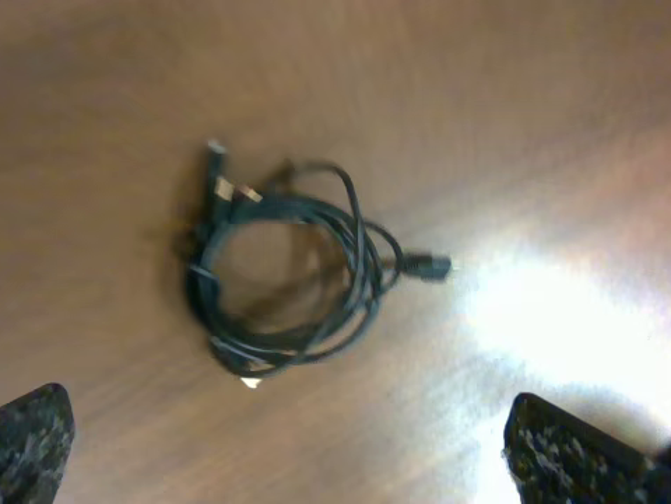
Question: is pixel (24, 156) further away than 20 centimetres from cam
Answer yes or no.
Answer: Yes.

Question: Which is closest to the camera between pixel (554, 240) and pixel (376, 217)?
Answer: Pixel (376, 217) is nearer.

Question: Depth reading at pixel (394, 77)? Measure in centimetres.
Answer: Close to 37.8 centimetres.

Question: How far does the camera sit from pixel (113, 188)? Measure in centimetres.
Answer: It's roughly 31.2 centimetres from the lens.

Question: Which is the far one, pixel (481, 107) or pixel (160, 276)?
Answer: Probably pixel (481, 107).

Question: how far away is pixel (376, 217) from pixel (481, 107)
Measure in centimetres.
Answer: approx 13.8 centimetres

